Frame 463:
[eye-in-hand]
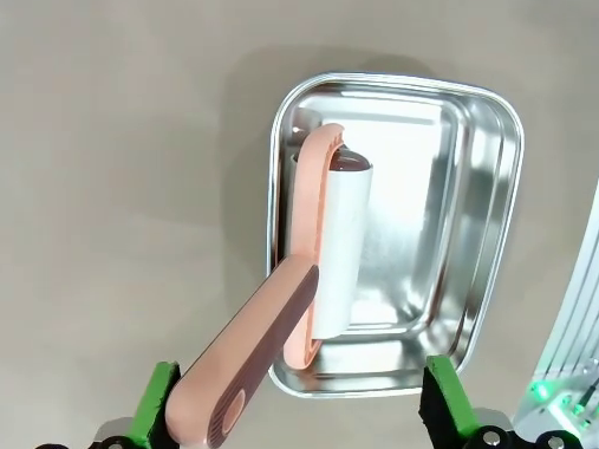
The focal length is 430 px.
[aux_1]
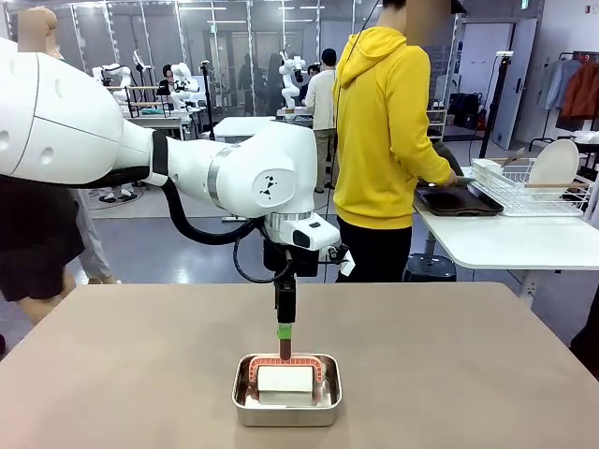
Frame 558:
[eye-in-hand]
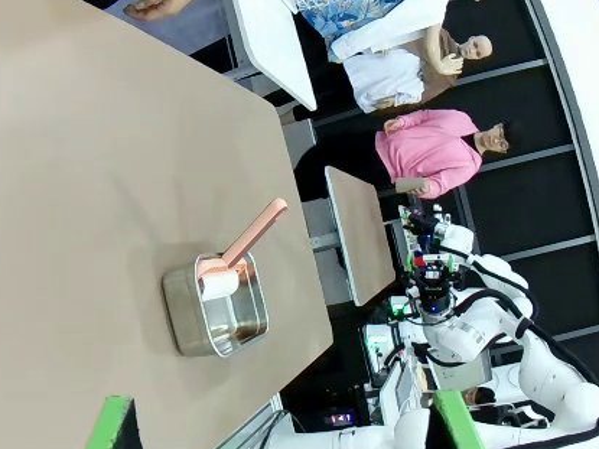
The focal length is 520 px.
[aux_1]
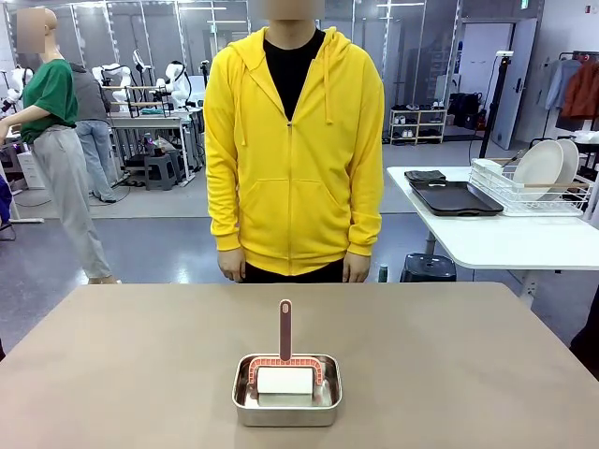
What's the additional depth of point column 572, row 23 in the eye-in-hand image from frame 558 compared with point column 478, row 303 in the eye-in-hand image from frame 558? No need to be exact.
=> 195 cm
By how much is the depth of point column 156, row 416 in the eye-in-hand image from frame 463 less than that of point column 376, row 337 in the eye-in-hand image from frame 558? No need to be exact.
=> 204 cm
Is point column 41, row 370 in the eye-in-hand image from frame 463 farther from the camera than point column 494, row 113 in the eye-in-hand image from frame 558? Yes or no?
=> No
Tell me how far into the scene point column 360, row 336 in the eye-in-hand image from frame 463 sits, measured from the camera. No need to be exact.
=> 29 cm
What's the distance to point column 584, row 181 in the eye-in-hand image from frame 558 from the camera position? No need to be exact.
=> 334 cm
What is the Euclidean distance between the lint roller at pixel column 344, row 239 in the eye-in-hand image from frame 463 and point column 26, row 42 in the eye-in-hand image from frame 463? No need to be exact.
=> 22 cm
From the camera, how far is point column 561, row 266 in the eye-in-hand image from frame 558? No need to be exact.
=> 348 cm
